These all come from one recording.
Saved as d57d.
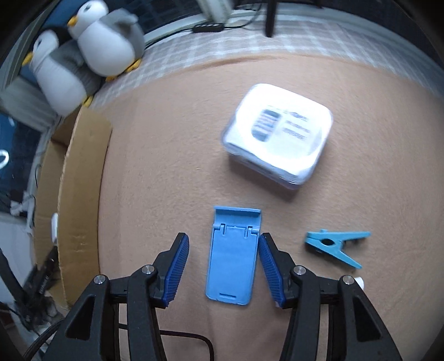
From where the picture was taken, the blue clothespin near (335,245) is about 96 mm away.
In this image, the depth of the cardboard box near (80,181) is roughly 146 mm.
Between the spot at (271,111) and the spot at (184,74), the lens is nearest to the spot at (271,111).
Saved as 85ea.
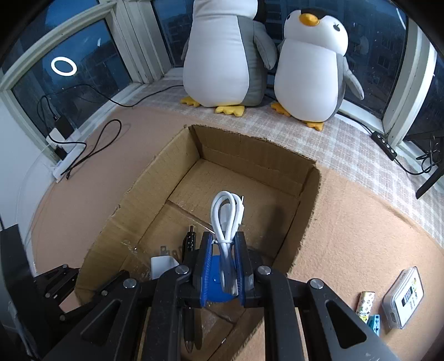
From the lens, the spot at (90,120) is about 389 mm away.
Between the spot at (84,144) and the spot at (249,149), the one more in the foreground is the spot at (249,149).
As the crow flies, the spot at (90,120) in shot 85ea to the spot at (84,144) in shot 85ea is 112 mm.
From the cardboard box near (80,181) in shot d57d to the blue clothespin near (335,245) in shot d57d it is 252 mm.
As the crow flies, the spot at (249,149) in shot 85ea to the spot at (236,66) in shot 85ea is 169 mm.
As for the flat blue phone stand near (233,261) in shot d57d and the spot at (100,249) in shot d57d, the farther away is the spot at (100,249) in shot d57d.
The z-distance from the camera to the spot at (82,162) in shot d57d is 148 mm.
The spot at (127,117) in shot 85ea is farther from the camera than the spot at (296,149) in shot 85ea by 133 mm.
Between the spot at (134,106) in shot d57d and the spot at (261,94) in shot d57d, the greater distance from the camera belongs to the spot at (134,106) in shot d57d.
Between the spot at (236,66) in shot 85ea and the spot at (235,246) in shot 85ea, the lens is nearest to the spot at (235,246) in shot 85ea.
